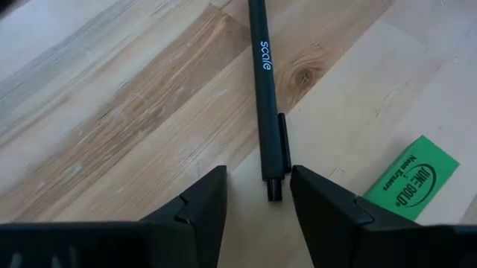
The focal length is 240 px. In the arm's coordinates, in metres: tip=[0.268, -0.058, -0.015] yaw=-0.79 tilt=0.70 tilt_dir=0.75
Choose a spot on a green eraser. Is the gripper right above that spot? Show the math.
Green eraser: pixel (410, 183)
Where the gripper would land: (262, 178)
Gap right in the image ≈ 0.064 m
Gap up in the image ≈ -0.004 m
Image right, in the arm's axes = (cos(yaw), sin(yaw)) = (cos(-0.79), sin(-0.79)) = (0.704, -0.710)
Image up, in the arm's axes = (-sin(yaw), cos(yaw)) = (0.710, 0.704)
Move = gap right × image right + gap up × image up = 0.064 × (0.704, -0.710) + (-0.004) × (0.710, 0.704) = (0.042, -0.048) m
Target = tip + move = (0.268, -0.058) + (0.042, -0.048) = (0.310, -0.106) m
Distance to move = √(0.042² + (-0.048)²) = 0.064 m
Lined up (within 0.02 m)? 0.064 ≥ 0.02, so no
